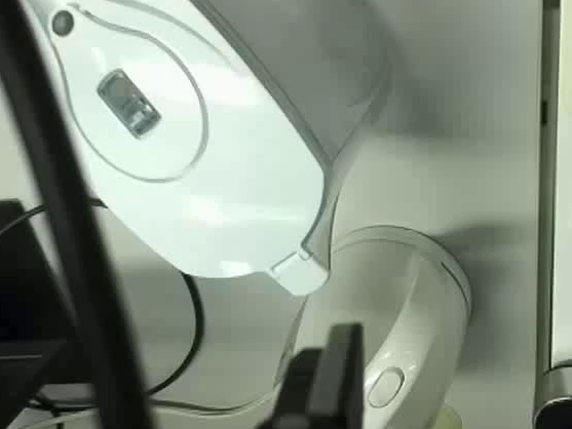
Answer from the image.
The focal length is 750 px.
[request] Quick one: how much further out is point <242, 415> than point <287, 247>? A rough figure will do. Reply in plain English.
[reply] It's 0.47 m deeper.
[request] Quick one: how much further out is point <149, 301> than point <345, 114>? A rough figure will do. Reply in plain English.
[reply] It's 0.39 m deeper.
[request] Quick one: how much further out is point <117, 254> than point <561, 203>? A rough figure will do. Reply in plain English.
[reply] It's 0.34 m deeper.
